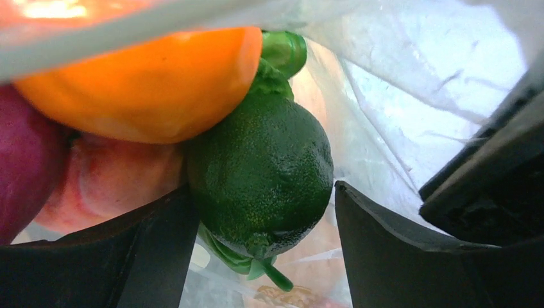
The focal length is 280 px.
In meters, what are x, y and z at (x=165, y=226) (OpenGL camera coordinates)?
(-0.041, -0.027, -0.102)

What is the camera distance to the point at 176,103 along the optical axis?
8.4cm

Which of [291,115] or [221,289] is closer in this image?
[291,115]

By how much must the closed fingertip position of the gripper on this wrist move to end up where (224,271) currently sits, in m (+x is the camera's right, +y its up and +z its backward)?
(-0.053, -0.112, -0.156)

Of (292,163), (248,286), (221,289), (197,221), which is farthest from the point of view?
(248,286)

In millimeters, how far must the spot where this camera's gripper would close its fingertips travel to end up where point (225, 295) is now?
223

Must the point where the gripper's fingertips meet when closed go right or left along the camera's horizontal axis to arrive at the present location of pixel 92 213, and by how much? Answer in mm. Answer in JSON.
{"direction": "left", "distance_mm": 72}

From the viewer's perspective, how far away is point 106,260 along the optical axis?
0.07 metres

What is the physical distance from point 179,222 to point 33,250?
71 mm

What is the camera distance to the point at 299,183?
106 mm

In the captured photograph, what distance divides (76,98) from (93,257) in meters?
0.04

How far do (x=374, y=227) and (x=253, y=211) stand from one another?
0.139 feet

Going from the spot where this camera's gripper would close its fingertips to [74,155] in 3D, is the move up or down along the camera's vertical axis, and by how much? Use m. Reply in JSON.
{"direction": "up", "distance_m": 0.018}

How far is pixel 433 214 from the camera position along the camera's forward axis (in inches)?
2.61

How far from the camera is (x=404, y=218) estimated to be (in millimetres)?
94

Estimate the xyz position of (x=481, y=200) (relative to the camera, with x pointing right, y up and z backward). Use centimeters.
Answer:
(4.2, -1.0, -5.6)

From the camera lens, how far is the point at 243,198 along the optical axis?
0.341ft

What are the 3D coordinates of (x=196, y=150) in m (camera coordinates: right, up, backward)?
(-0.033, 0.001, -0.115)

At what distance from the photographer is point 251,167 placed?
10.4 centimetres

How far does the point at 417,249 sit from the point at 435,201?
1.3 cm

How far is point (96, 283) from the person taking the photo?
6.4 cm

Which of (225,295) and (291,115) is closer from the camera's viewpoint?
(291,115)

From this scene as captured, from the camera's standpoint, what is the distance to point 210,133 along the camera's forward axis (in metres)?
0.11

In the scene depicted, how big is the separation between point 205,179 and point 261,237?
3.1cm

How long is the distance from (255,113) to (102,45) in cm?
5.4

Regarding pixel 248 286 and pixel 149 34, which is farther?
pixel 248 286

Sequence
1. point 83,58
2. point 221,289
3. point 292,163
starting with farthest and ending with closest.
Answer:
point 221,289 → point 292,163 → point 83,58
